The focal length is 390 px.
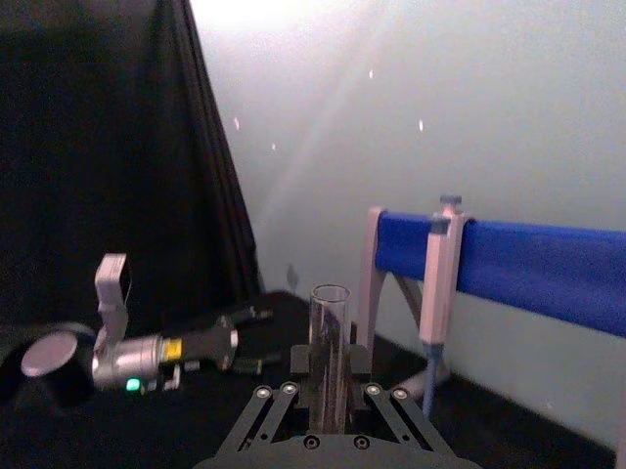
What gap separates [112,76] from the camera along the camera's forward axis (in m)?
0.957

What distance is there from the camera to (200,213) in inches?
42.84

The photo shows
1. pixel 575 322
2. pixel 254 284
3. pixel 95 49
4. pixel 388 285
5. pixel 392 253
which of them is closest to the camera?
pixel 575 322

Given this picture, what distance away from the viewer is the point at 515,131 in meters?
0.398

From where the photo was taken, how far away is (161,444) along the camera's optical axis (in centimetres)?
52.5

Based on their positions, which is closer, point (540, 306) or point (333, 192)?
point (540, 306)

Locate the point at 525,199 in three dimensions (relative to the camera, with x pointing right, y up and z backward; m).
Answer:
(0.231, 0.038, -0.411)

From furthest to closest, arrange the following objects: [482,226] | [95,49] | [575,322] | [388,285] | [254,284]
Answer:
[254,284]
[95,49]
[388,285]
[482,226]
[575,322]

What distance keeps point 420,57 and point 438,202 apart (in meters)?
0.185

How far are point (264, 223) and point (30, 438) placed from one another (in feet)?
2.078

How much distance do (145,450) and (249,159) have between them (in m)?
0.677

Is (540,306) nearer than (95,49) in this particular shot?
Yes

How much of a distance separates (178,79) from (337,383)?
1.075m

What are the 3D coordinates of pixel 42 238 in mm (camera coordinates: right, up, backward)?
(-637, -10, -906)

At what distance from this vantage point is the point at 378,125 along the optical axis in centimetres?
56.8

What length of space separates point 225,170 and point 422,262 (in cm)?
79.0

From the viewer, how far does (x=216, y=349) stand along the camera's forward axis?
0.484m

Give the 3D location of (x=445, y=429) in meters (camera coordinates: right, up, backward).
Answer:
(0.165, -0.239, -0.468)

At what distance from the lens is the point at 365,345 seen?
47.8 cm

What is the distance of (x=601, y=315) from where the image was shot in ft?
0.850

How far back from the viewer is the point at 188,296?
108.7cm

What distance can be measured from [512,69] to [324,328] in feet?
1.222

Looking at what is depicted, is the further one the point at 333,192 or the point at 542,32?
the point at 333,192
